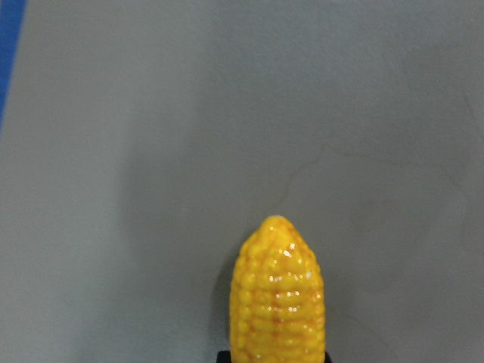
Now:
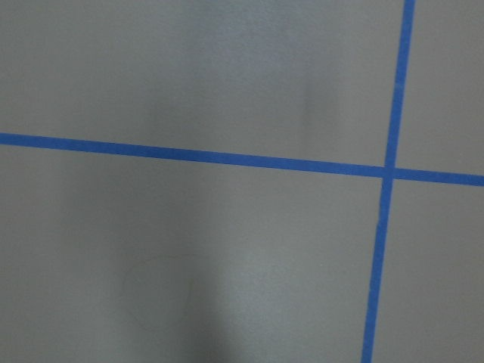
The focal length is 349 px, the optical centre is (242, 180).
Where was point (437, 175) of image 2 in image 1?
out of view
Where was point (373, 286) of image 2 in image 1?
out of view
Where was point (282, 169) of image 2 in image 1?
out of view
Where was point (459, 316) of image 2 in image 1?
out of view
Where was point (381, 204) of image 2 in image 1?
out of view
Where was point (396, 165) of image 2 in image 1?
out of view
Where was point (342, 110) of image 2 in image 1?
out of view
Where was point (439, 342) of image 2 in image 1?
out of view
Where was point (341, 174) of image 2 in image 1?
out of view
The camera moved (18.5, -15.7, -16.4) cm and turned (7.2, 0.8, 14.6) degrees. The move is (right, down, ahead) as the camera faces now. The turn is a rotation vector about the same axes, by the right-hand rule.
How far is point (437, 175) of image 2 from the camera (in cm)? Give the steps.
Match in image 1: out of view, so can't triangulate
Depth by eye ≈ 31.5 cm
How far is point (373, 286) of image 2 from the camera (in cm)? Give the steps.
Match in image 1: out of view, so can't triangulate
Depth by eye ≈ 31.8 cm
